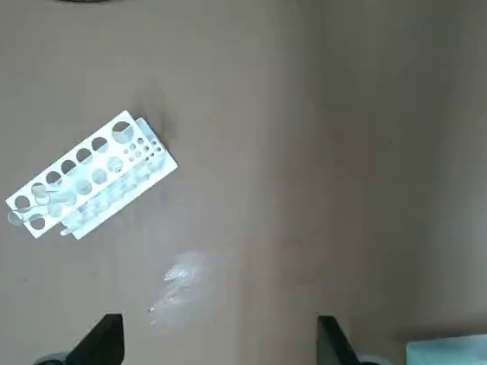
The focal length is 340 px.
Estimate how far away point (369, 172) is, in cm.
57.7
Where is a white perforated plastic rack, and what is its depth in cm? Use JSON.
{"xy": [122, 159], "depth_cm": 47.2}
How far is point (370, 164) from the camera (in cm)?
57.4
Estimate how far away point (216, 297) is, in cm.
61.3
